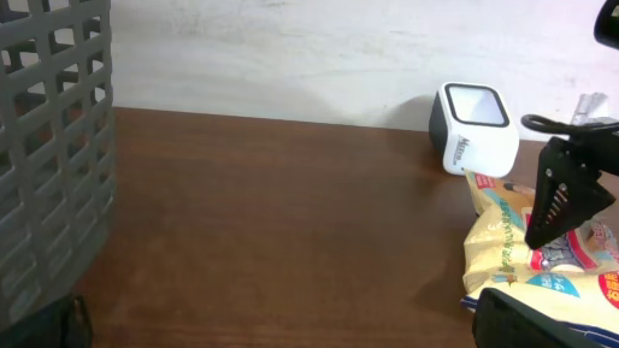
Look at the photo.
<question>Estimate depth: pixel x=398, y=94. (Unit: mm) Just the number.</question>
<answer>620</answer>
<question>Can you measure pixel x=613, y=165 to pixel x=69, y=272? (Unit: mm) Just the number.</question>
<answer>399</answer>
<question>In terms of depth, which comes first from the camera: pixel x=66, y=337 or pixel x=377, y=92?</question>
<answer>pixel x=66, y=337</answer>
<question>How far does pixel x=66, y=337 sit from pixel x=398, y=94? (Unit: mm) Just the number.</question>
<answer>593</answer>
<question>How far are pixel x=119, y=283 and pixel x=377, y=92 from each other? (Unit: mm) Just the number.</question>
<answer>458</answer>
